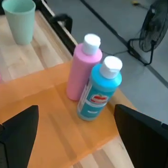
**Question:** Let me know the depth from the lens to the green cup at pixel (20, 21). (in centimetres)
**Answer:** I'd say 37.8 cm.

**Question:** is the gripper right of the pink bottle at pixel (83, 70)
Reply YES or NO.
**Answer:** NO

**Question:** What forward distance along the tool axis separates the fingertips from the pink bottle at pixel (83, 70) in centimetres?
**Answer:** Around 16.3 cm to go.

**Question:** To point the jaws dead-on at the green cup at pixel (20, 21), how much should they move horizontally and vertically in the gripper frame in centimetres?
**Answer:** About 12.4 cm to the left and 7.1 cm up.

